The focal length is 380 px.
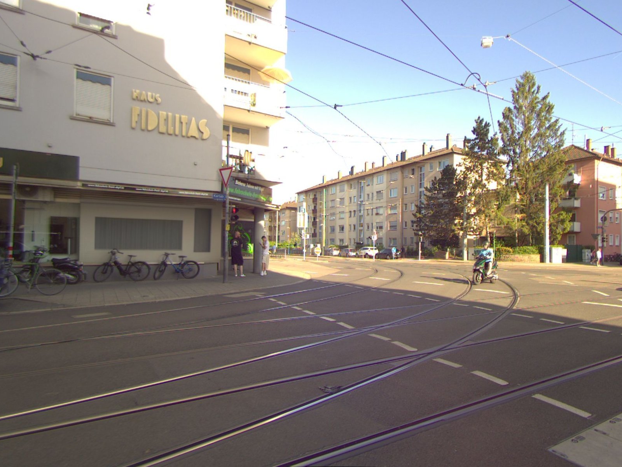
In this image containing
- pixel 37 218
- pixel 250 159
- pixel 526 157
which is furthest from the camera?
pixel 526 157

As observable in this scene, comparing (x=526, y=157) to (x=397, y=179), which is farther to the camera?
(x=397, y=179)

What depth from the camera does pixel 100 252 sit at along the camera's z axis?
14225mm

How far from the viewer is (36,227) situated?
44.2 ft

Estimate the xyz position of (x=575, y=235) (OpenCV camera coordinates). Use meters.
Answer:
(32.35, 0.25, 44.76)

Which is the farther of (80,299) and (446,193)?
(446,193)

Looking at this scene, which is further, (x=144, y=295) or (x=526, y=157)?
(x=526, y=157)

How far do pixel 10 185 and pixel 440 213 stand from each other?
160 ft

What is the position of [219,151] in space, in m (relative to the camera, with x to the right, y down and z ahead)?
(-3.40, -2.93, 14.63)

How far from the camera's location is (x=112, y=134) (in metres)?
13.0

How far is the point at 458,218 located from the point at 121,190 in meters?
40.2

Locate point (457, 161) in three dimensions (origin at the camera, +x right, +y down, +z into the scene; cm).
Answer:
(1783, -843, 4553)

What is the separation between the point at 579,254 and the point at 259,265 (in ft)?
132

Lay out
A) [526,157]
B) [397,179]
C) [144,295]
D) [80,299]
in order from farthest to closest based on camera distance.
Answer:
[397,179], [526,157], [144,295], [80,299]

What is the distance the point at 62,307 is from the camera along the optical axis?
8.68 metres

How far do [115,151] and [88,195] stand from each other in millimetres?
2173

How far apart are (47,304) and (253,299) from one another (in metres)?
4.60

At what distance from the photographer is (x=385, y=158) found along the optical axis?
74412 mm

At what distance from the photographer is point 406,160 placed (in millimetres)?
63340

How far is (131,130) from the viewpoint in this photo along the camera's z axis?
43.5 ft

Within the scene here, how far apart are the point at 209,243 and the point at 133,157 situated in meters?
4.54

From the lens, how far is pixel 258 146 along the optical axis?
1845 centimetres

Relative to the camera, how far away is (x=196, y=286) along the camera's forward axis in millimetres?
12042
